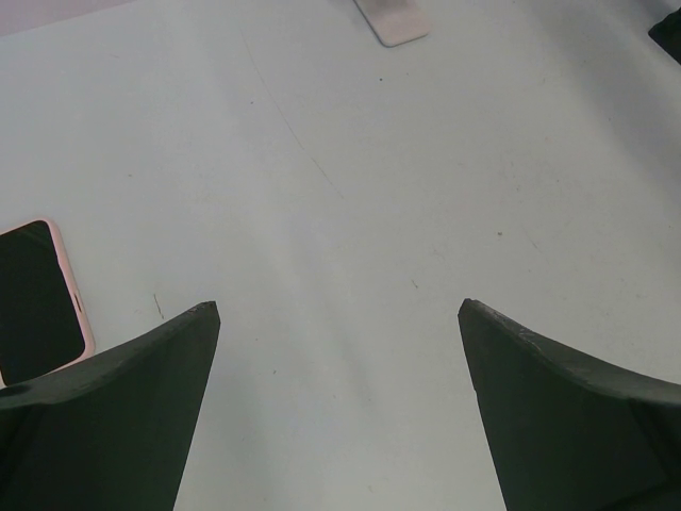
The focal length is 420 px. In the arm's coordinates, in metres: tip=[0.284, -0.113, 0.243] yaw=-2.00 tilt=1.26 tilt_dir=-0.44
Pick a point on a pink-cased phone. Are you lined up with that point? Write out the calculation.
Pink-cased phone: pixel (37, 298)
Where the gripper would land, going straight down: (336, 376)
Error right in the image ≈ -0.268 m
Error up in the image ≈ 0.067 m
Image right, in the arm's axes = (cos(yaw), sin(yaw)) = (cos(-2.00), sin(-2.00)) = (-0.416, -0.909)
Image up, in the arm's axes = (-sin(yaw), cos(yaw)) = (0.909, -0.416)
Move = error right × image right + error up × image up = -0.268 × (-0.416, -0.909) + 0.067 × (0.909, -0.416) = (0.172, 0.216) m
New position = tip + move = (0.284, -0.113) + (0.172, 0.216) = (0.456, 0.103) m
Distance to move = √(0.172² + 0.216²) = 0.276 m
Lined up (within 0.02 m)? 0.276 ≥ 0.02, so no
